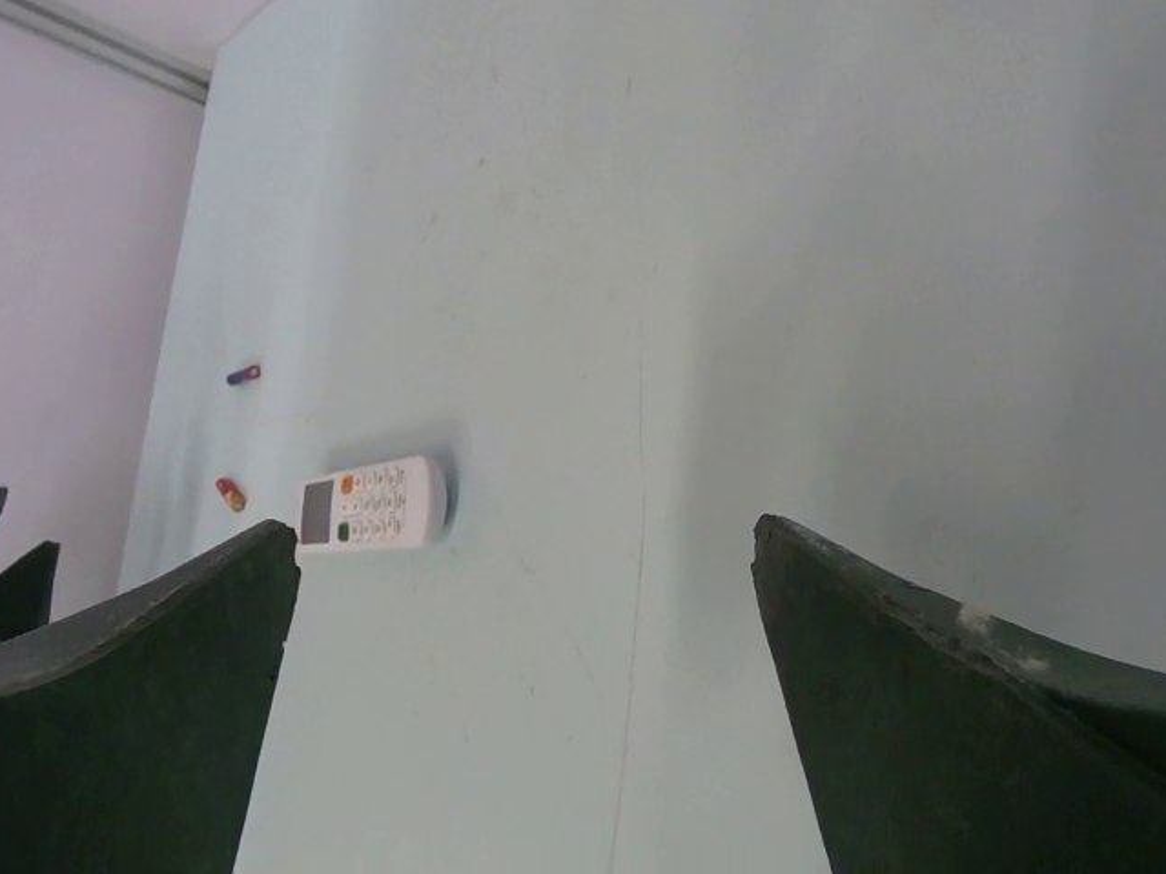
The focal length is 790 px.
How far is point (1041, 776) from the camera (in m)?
0.066
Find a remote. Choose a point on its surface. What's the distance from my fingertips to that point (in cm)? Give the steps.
Where the fingertips would meet: pixel (524, 530), depth ~ 14.9 cm
Remote: pixel (374, 508), depth ~ 42.2 cm
Forward = object depth - fingertip depth = 42.2 - 14.9 = 27.3 cm
Right of the fingertips ~ -8.2 cm
Down from the fingertips ~ 2.0 cm
Total distance = sqrt(forward**2 + right**2 + down**2) = sqrt(27.3**2 + (-8.2)**2 + 2.0**2) = 28.6 cm
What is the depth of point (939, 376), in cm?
23.4
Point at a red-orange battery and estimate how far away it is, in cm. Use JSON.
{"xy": [228, 490], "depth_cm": 60.7}
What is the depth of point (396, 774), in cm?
40.4
